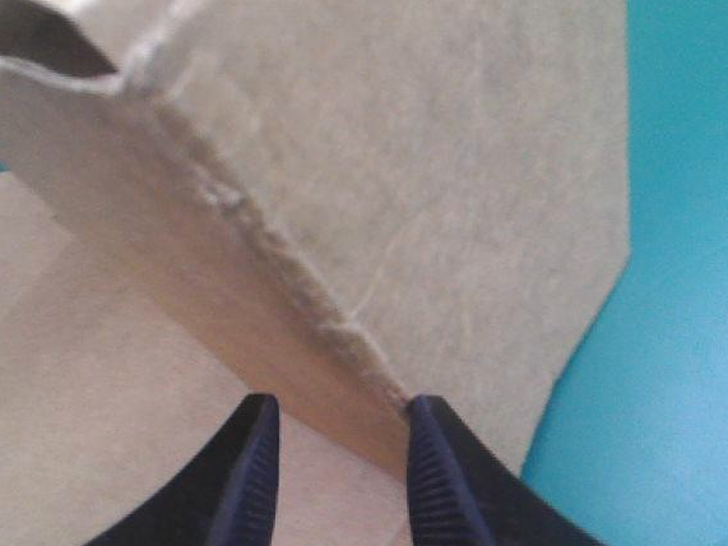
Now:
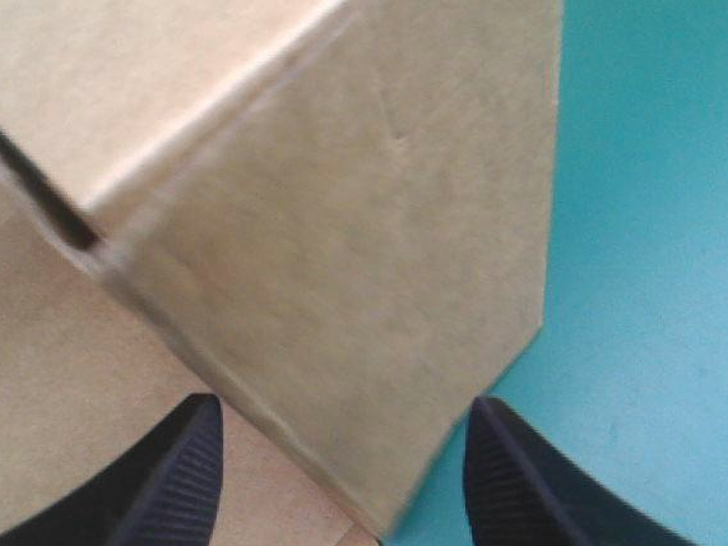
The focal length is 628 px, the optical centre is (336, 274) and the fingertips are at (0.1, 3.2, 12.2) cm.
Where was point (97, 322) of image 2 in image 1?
[156, 320]
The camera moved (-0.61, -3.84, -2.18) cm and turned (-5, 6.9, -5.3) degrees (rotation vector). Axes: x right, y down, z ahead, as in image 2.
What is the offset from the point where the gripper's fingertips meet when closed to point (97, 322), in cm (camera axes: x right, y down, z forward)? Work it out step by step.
Same point in image 1: (156, 320)
Lens distortion: small
With the camera's turn undone = (156, 320) rotated by (5, -6.9, 5.3) degrees = (70, 245)
Disparity in y = 245 - 322 = -77 px
Pixels from centre = 245 - 274 = -29 px
Depth = (focal length * move down - pixels from centre * move ahead) / disparity = (628 * (-3.84) - (-29) * (-2.18)) / (-77) = (-2411.52 - 63.22) / (-77) = -2474.74 / (-77) = 32.1 cm
Right of the camera = (x - centre x) * depth / focal length = (97 - 336) * 32.1 / 628 = -12.2 cm
Down from the camera = (y - centre y) * depth / focal length = (322 - 274) * 32.1 / 628 = 2.5 cm
Offset = (right, down, depth) - fingertips = (-12.2, 2.5, 32.1) - (0.1, 3.2, 12.2) = (-12.3, -0.7, 19.9) cm
Between the fingers? no
